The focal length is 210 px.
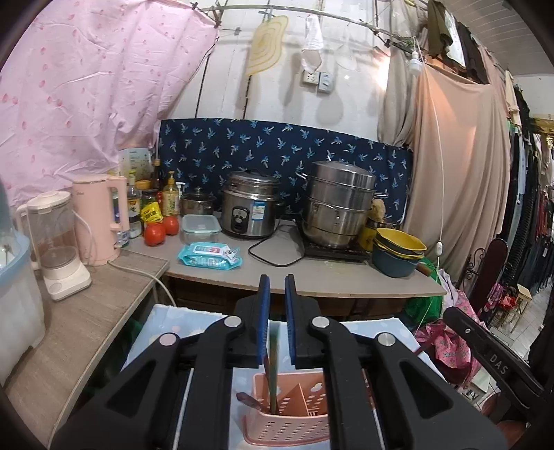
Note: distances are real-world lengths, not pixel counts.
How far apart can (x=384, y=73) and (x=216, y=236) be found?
55.53 inches

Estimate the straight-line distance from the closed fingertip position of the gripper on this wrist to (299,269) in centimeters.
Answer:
61.2

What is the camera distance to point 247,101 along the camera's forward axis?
1.054m

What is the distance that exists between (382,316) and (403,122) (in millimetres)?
1063

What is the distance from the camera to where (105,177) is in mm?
424

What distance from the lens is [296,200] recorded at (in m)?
1.154

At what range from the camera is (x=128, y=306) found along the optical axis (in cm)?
35.7

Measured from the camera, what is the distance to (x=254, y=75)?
100.4cm

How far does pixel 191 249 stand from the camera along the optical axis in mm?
644

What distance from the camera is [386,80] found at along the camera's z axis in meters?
1.023

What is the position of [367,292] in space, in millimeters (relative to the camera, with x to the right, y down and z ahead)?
(299, 224, 637)

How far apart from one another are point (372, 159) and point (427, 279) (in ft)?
2.279

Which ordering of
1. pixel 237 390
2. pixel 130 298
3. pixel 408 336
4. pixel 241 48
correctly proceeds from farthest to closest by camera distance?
pixel 241 48 > pixel 408 336 > pixel 130 298 > pixel 237 390

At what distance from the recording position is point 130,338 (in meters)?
0.345

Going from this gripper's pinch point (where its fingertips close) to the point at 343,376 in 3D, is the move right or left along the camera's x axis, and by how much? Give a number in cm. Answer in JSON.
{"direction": "right", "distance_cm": 2.1}

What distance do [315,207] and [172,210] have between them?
64.6cm

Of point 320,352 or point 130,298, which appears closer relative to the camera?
point 320,352

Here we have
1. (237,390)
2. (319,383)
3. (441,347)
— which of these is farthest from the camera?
(441,347)

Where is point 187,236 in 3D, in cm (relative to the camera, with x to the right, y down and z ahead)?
(-32.4, 4.1, 71.9)

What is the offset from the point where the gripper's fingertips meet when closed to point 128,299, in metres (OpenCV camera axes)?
(-0.338, 0.136, 0.246)

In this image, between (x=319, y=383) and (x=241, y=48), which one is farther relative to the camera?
(x=241, y=48)

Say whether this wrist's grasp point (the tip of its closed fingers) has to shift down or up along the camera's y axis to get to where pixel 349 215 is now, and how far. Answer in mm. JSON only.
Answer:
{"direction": "up", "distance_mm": 69}

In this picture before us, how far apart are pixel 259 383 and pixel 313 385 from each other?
0.074m

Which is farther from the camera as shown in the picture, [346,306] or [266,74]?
[266,74]

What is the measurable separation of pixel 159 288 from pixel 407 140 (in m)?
1.396

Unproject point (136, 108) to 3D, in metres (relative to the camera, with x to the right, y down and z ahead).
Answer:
(-0.643, -0.527, 0.704)

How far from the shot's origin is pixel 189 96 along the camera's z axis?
39.92 inches
